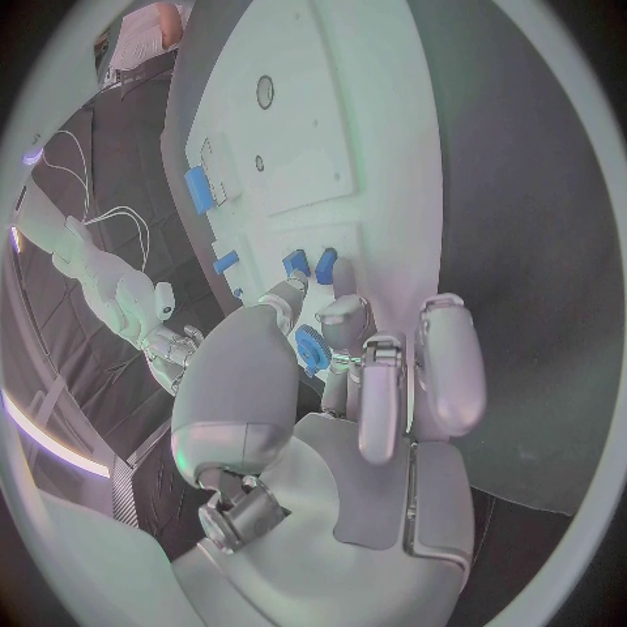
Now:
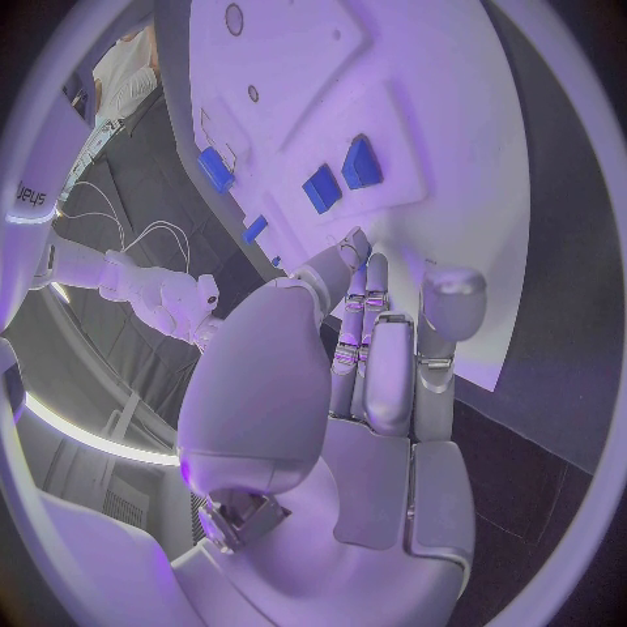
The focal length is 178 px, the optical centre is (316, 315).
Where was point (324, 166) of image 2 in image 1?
[302, 252]
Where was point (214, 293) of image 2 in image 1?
[170, 304]
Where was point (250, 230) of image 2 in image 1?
[221, 262]
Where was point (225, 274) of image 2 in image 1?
[175, 279]
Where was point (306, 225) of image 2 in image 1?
[273, 279]
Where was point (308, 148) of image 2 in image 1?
[292, 231]
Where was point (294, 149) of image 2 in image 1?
[280, 224]
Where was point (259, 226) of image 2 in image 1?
[230, 260]
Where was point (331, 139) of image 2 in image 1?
[311, 237]
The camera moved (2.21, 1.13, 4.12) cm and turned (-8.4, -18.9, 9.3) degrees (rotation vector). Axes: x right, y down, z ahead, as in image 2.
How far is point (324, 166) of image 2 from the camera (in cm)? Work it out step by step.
Same point in image 1: (302, 252)
Lens distortion: too large to triangulate
Depth ~ 10.3 cm
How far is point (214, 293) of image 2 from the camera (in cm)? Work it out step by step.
Same point in image 1: (170, 304)
Lens distortion: too large to triangulate
Depth ~ 32.9 cm
